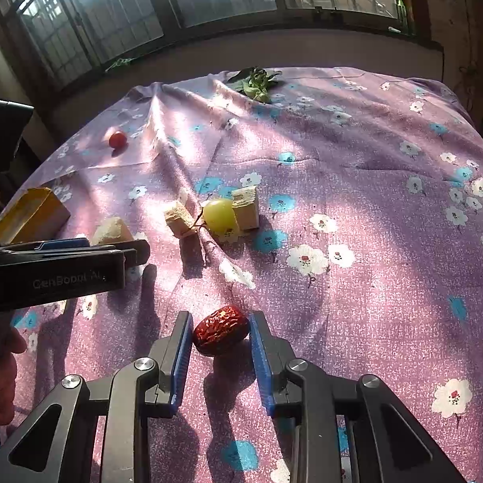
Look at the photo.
How wide is the wrinkled red date at pixel (x=220, y=335), so I know how far to open the claw? Don't use digits. Two centimetres.
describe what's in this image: A gripper holds a wrinkled reddish-brown date over a floral cloth, with pale blocks, a yellow-green round item, a small red ball-like item and some green leaves further back, and another dark device on the left.
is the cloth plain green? No, it's pinkish-purple with flowers.
I'd like the distance from the camera to the wrinkled red date at pixel (x=220, y=335). Don't use digits. Eleven centimetres.
